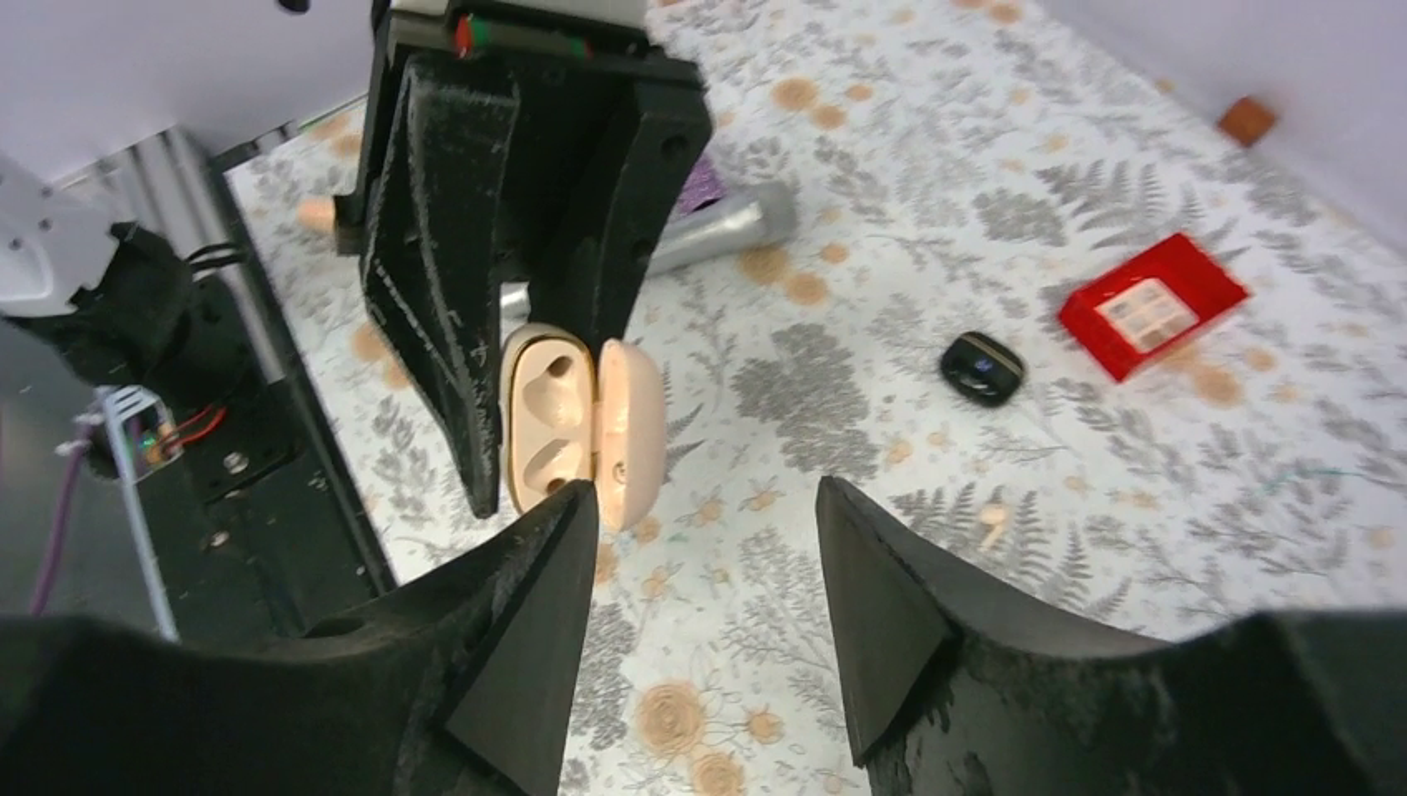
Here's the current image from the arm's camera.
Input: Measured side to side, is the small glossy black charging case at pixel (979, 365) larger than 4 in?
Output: nope
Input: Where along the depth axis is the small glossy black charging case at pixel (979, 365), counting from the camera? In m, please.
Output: 0.473 m
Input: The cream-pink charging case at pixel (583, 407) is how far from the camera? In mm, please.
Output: 190 mm
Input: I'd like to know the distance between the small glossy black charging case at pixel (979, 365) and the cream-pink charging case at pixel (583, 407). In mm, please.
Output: 354 mm
